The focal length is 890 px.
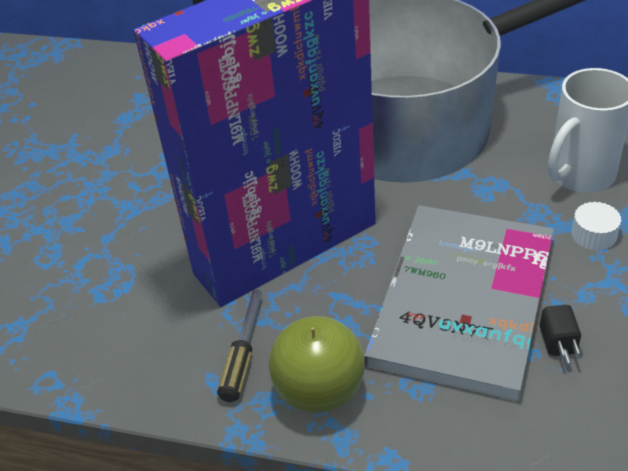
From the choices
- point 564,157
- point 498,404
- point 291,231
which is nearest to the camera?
point 498,404

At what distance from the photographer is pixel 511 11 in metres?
0.968

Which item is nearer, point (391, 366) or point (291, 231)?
point (391, 366)

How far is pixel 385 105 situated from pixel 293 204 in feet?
0.488

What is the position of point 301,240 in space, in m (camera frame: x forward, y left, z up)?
(0.867, 0.013, -0.005)

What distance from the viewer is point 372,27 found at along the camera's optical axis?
3.418 feet

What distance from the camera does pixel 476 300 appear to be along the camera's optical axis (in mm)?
817

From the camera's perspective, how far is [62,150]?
3.427 feet

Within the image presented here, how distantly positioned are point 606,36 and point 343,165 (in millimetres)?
647

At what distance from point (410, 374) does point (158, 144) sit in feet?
1.423

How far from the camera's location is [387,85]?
1.083 m

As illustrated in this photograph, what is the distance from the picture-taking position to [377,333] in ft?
2.620

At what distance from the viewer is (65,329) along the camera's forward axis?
0.851 meters

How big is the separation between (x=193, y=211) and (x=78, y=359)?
18.1 cm

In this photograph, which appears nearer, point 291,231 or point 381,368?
point 381,368

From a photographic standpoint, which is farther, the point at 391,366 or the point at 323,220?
the point at 323,220

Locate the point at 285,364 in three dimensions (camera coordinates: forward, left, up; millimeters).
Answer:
(725, 23, -105)

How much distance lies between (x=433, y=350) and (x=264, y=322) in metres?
0.163

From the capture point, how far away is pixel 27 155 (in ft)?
3.422

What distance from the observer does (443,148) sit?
36.88 inches

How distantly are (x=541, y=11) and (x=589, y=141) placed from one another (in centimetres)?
17.2

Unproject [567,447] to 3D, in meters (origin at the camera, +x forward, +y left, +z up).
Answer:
(0.725, -0.206, -0.172)

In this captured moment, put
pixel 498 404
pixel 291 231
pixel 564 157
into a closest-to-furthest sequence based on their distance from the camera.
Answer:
pixel 498 404, pixel 291 231, pixel 564 157
